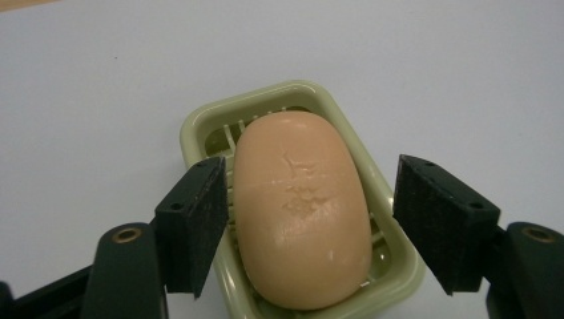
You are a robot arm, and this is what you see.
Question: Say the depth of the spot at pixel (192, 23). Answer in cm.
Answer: ~23.6 centimetres

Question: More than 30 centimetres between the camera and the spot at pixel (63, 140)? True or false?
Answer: False

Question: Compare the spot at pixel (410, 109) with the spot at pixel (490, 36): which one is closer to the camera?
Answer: The spot at pixel (410, 109)

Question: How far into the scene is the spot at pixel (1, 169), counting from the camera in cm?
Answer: ~16.9 centimetres

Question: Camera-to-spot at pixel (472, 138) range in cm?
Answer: ~18.6 centimetres

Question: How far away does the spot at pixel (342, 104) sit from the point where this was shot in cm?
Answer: ~19.8 centimetres

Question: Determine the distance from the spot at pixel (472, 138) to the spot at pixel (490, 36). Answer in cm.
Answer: ~11.2 centimetres

